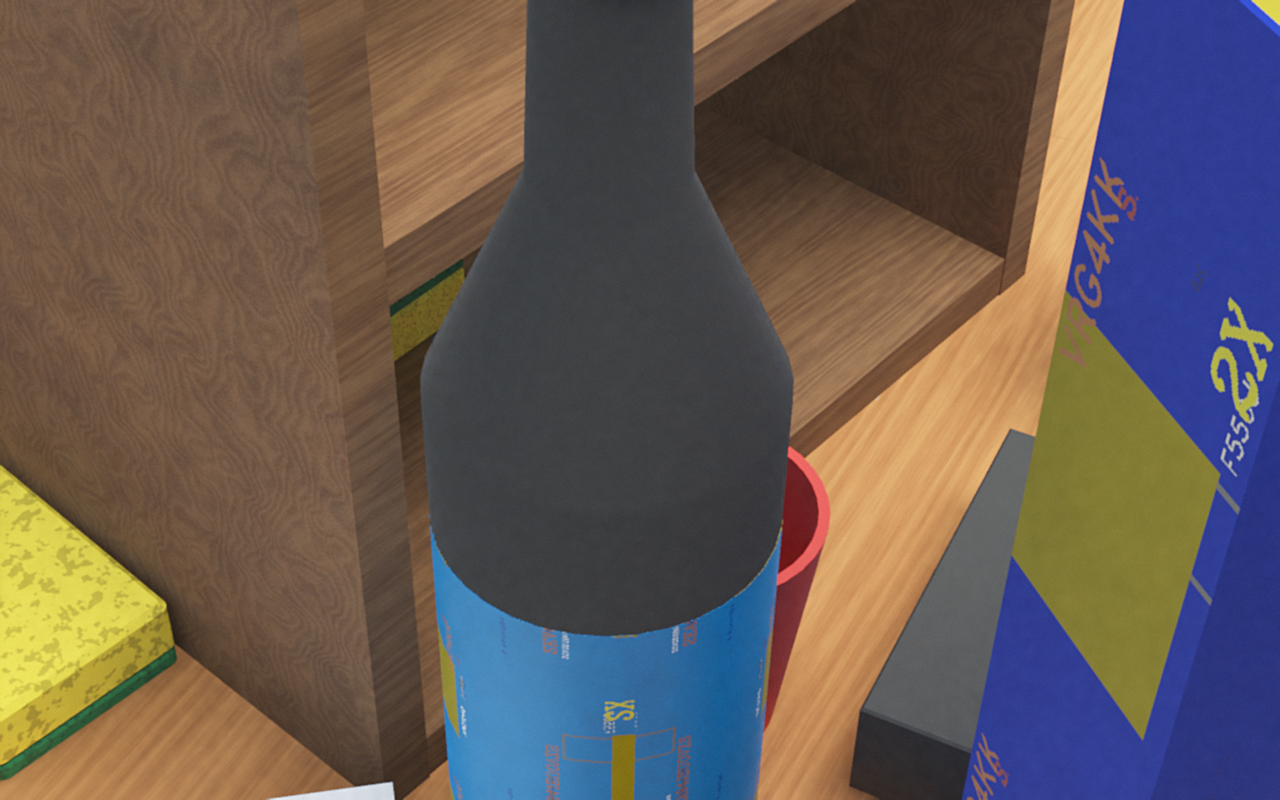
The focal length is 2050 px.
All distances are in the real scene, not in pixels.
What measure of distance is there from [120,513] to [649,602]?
0.751 feet

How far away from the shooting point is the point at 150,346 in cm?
51.2

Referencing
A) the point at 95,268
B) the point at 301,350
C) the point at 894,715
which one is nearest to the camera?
the point at 301,350

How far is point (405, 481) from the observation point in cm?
63.5

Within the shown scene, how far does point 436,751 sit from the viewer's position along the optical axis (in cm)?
57.0

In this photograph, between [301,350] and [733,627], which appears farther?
[301,350]

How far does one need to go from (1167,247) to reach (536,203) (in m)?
0.116

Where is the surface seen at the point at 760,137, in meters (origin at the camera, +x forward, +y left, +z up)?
(0.772, -0.045, 0.099)

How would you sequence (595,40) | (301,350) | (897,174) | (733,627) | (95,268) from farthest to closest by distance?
(897,174), (95,268), (301,350), (733,627), (595,40)

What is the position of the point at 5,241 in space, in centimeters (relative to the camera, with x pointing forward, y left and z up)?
(53.9, 16.7, 4.2)

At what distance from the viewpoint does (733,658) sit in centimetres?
43.7

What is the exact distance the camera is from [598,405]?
0.383m

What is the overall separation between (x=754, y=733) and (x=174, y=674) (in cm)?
20.6

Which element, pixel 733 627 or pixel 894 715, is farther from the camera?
pixel 894 715

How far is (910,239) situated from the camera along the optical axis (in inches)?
28.67

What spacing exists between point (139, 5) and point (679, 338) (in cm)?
14.1

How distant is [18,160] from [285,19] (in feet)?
0.467

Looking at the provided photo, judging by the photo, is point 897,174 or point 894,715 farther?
point 897,174

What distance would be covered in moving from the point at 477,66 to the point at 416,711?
173 mm

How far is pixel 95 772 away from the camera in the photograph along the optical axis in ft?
1.875

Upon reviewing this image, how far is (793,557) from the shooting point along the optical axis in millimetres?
565

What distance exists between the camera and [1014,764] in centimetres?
42.5

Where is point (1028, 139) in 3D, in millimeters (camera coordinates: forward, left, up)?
(687, -130, 87)
